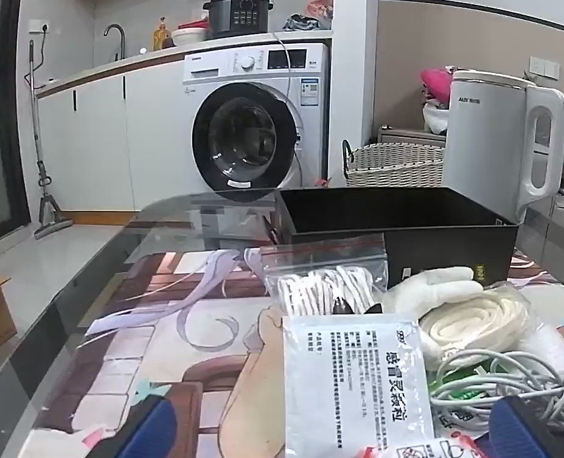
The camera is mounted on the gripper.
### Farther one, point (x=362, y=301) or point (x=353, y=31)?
point (x=353, y=31)

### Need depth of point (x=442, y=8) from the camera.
1.57 m

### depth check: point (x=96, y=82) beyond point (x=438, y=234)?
yes

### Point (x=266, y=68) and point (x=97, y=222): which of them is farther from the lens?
point (x=97, y=222)

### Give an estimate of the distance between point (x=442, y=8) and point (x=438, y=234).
1.90 m

